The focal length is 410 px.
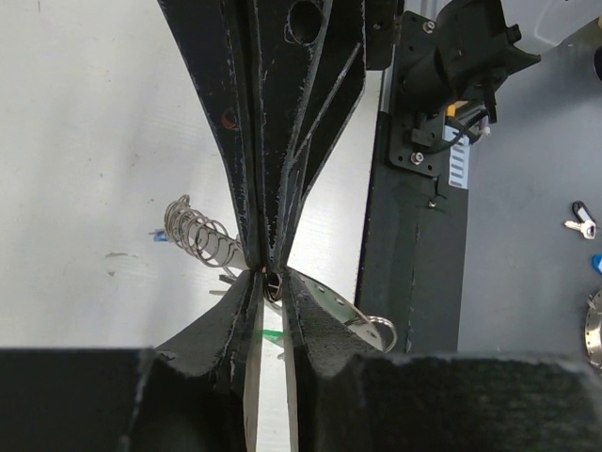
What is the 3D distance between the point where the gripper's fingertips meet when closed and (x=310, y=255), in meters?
0.261

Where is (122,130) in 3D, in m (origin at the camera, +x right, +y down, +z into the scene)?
(-0.160, -0.085, 0.356)

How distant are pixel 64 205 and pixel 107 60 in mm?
138

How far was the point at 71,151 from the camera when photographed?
33.8 centimetres

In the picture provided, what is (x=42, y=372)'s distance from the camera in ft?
0.102

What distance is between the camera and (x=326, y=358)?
73mm

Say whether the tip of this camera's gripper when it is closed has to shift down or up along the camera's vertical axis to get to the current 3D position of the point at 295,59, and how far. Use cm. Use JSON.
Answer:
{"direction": "up", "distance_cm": 6.1}

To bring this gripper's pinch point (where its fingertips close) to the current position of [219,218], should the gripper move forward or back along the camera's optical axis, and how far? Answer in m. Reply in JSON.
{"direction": "forward", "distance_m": 0.230}

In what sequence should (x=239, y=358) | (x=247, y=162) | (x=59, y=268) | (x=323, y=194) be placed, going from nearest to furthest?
1. (x=239, y=358)
2. (x=247, y=162)
3. (x=59, y=268)
4. (x=323, y=194)

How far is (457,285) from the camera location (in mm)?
473

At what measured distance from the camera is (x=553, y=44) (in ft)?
1.179

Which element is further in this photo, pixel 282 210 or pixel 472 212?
pixel 472 212

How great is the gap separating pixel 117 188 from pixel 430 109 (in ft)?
1.121

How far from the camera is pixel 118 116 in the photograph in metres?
0.357

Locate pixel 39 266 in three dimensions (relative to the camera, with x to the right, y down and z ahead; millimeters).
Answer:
(-213, 32, 317)

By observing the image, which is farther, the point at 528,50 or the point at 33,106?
the point at 528,50

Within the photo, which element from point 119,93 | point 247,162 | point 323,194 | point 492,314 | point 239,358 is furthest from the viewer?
point 492,314

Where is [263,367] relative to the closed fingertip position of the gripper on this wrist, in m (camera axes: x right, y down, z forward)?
(-0.024, 0.111, 0.226)

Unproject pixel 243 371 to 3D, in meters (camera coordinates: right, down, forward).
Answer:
(-0.009, 0.023, 0.065)

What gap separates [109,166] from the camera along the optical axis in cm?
34.8

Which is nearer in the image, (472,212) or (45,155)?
(45,155)

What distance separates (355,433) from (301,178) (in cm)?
11.8

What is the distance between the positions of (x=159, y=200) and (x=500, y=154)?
0.420m

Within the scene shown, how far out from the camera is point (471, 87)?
402 mm

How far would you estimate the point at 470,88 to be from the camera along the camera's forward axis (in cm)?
40.2

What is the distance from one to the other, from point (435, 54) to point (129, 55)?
30.3cm

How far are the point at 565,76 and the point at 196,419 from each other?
715mm
